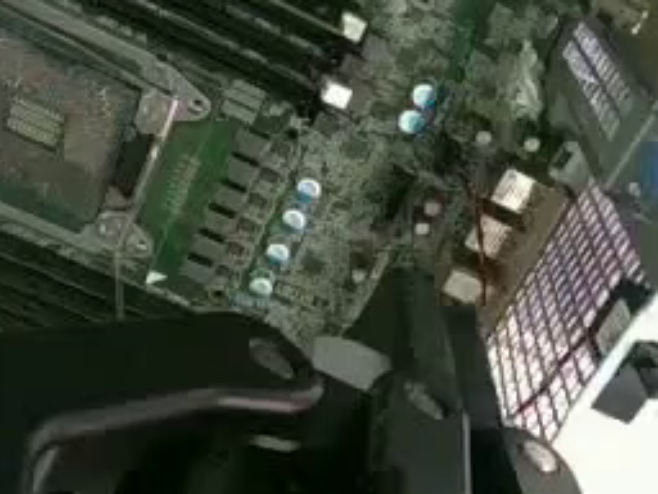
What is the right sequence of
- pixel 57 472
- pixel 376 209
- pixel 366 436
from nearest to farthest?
pixel 57 472 → pixel 366 436 → pixel 376 209

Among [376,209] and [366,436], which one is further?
[376,209]

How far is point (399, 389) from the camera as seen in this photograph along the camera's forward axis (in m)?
0.120

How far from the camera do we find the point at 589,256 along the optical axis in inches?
10.82

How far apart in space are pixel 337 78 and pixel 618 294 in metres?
0.134

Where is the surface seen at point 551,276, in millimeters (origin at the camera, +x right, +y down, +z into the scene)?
(65, 9, 299)

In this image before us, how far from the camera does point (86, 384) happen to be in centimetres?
9.3

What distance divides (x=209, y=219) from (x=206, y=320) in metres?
0.247

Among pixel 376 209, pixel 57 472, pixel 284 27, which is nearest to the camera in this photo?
pixel 57 472

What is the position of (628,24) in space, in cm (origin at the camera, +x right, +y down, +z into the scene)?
(7.7, -5.6, 26.8)

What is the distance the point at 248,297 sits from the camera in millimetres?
377

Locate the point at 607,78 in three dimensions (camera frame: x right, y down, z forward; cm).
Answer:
(7.2, -4.3, 26.8)

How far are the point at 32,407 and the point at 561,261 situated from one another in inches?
9.10

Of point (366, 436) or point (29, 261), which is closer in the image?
point (366, 436)

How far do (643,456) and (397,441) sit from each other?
1.127 ft

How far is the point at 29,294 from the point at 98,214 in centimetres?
4.5

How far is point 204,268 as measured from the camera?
14.43 inches

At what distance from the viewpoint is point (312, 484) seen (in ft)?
0.356

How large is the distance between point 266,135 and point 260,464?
0.251 m

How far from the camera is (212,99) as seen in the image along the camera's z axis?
0.347m

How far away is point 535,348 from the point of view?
11.04 inches

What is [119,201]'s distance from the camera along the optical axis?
36.1 centimetres

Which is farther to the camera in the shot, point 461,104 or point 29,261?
point 29,261
